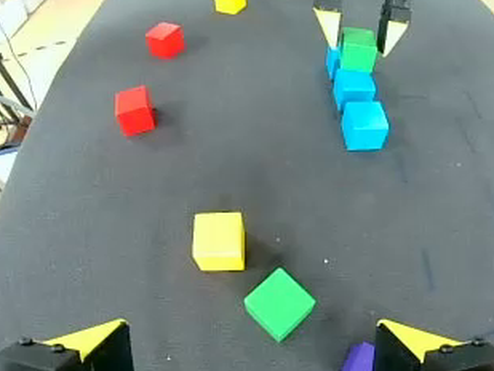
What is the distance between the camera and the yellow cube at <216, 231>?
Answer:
0.210 m
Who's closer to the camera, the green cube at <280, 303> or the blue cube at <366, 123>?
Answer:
the green cube
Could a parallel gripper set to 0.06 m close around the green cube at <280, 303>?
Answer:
yes
